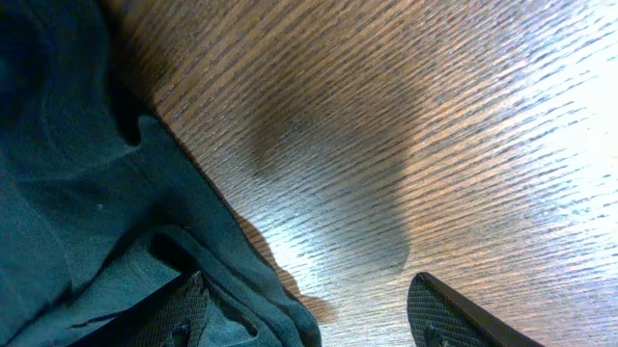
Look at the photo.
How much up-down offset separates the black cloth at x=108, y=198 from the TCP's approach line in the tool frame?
0.5 in up

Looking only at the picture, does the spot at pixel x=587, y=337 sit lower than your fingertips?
yes

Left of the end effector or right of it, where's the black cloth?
left

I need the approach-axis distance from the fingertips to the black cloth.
1.2 in

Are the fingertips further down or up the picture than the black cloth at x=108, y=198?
down

